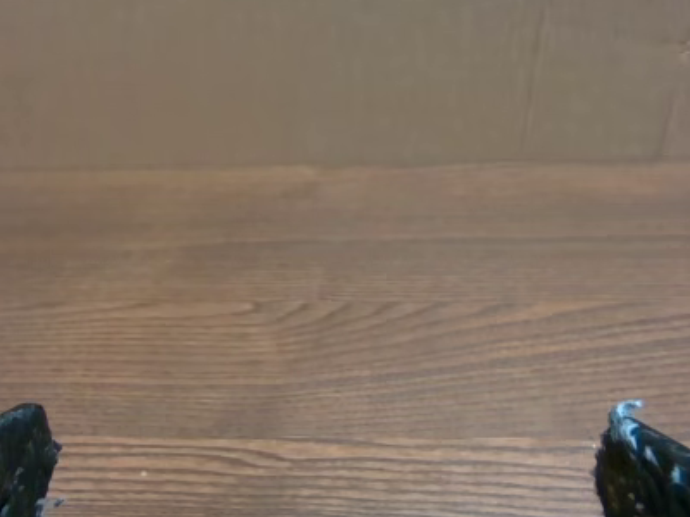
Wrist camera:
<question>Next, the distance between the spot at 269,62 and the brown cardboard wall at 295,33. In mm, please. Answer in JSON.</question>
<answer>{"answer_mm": 40}</answer>
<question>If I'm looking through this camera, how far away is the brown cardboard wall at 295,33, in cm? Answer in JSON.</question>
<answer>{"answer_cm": 55.6}</answer>
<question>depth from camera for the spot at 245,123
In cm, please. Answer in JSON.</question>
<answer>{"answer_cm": 60.6}</answer>
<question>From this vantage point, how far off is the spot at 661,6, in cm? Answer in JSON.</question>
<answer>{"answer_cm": 53.2}</answer>
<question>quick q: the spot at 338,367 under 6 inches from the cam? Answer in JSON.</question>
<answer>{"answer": false}</answer>
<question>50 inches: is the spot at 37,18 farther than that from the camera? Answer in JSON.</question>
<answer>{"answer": false}</answer>
